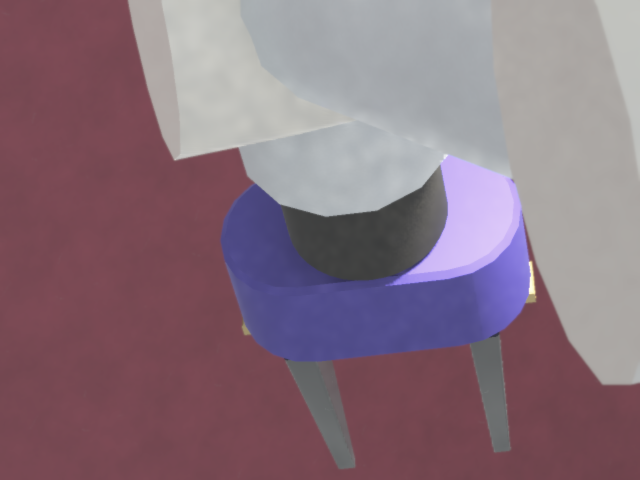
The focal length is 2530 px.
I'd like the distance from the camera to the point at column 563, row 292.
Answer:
I'd estimate 18.6 inches.
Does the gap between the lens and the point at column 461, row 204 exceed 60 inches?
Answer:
no
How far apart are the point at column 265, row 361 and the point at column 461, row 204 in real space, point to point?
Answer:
I'd say 87.7 inches.
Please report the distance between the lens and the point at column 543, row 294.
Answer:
Depth: 125.0 inches.
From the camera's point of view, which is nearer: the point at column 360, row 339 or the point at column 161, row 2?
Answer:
The point at column 161, row 2 sits closer.
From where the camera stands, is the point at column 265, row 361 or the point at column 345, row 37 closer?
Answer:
The point at column 345, row 37 is the nearer one.
